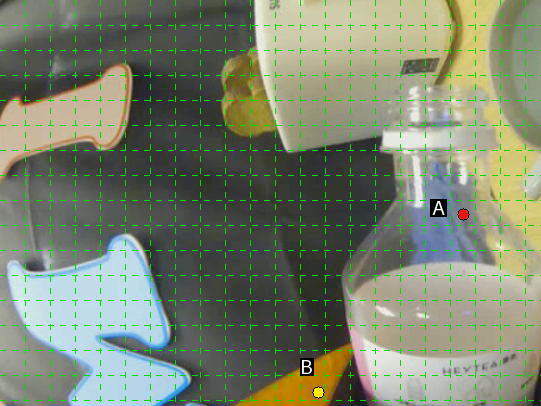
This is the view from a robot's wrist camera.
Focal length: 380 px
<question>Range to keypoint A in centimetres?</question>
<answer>8.6</answer>
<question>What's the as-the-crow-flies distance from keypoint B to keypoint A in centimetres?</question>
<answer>7.6</answer>
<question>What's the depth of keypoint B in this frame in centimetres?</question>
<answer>10.4</answer>
